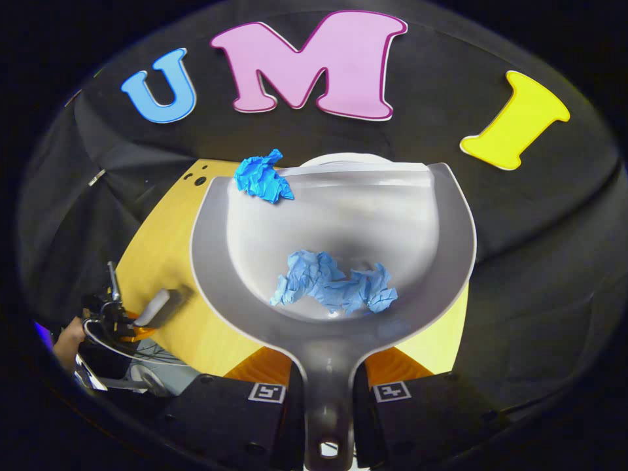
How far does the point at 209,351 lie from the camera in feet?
1.25

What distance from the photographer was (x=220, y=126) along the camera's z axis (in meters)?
0.44

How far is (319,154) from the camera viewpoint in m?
0.47

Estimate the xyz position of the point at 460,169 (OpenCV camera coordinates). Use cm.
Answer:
(30.0, -16.0, 33.7)

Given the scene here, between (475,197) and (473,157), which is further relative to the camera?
(475,197)

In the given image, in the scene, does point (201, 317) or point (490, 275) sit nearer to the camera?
point (201, 317)

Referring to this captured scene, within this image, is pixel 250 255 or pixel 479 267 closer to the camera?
pixel 250 255

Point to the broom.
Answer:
(159, 307)

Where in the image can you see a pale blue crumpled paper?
(335, 285)

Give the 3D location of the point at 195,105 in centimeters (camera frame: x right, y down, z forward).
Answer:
(-29.6, -36.5, 35.7)

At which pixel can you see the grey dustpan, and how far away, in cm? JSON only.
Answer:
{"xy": [426, 261], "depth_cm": 13.3}

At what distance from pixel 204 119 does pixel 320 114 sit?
318 mm

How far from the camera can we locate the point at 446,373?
0.189 feet

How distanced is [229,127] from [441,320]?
0.73 meters

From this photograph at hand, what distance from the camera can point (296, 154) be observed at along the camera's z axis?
49.1 cm

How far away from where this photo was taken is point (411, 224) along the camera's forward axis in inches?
5.71

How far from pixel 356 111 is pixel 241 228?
0.32 meters

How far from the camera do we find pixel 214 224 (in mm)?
155

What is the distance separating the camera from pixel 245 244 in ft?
0.53

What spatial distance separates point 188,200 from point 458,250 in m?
0.79

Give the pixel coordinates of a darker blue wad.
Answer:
(261, 176)
